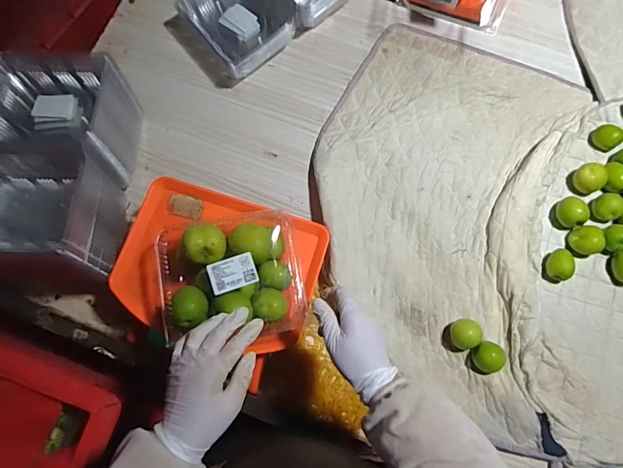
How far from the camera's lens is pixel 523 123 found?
0.818 m

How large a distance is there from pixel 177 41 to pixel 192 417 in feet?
2.510

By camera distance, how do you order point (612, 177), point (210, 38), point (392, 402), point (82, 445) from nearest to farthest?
1. point (392, 402)
2. point (82, 445)
3. point (612, 177)
4. point (210, 38)

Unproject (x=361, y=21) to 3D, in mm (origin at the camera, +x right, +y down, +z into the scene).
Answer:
(108, -459, 889)

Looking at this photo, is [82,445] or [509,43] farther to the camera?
[509,43]

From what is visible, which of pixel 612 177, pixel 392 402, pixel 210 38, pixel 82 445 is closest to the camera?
pixel 392 402

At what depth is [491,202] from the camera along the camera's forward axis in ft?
2.527

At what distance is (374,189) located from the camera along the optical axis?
0.785 m

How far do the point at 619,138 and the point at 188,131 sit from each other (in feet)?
2.741

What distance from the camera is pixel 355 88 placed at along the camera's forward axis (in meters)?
0.840

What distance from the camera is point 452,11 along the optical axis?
2.770ft

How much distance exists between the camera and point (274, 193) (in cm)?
79.0

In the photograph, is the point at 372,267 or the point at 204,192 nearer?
the point at 204,192

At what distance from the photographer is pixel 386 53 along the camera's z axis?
85.4cm

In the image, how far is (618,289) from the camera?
74.3 cm

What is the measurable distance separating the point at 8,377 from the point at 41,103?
17.24 inches

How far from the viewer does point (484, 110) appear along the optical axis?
82.1 cm

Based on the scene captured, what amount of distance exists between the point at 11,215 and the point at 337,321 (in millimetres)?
558

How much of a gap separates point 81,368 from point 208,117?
55.6 centimetres

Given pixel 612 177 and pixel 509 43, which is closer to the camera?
pixel 612 177

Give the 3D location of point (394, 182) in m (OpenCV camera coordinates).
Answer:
(0.158, -0.097, 0.784)

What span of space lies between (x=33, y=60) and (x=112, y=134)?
0.649 feet

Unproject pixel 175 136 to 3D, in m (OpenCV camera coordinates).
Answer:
(-0.271, -0.195, 0.823)
